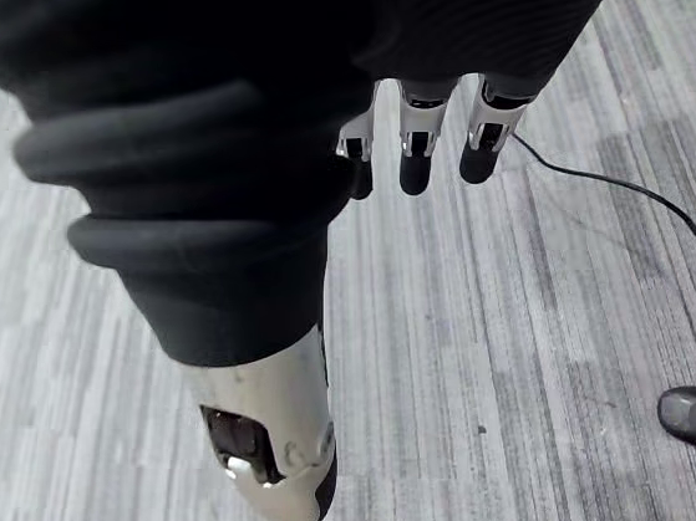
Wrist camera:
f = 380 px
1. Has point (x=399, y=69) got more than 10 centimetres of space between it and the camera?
no
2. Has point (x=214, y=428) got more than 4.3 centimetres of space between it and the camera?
yes
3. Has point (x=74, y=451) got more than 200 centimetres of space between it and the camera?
no
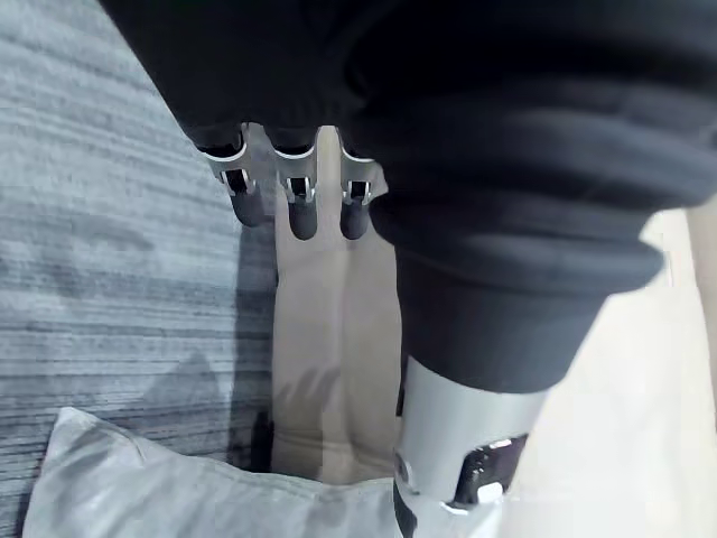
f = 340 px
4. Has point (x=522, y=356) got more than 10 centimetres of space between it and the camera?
no
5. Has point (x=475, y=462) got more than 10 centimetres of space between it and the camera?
no
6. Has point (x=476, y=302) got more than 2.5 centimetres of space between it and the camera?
yes
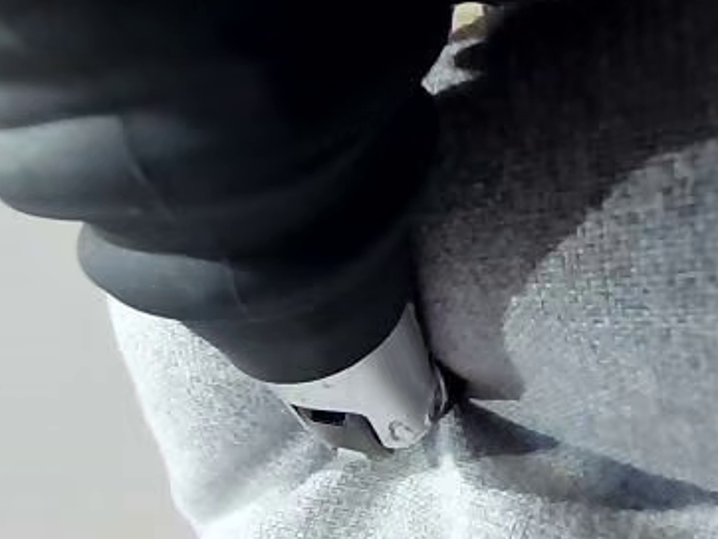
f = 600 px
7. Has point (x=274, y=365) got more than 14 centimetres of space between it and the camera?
no
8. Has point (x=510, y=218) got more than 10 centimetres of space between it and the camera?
no
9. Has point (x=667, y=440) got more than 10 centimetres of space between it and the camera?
no
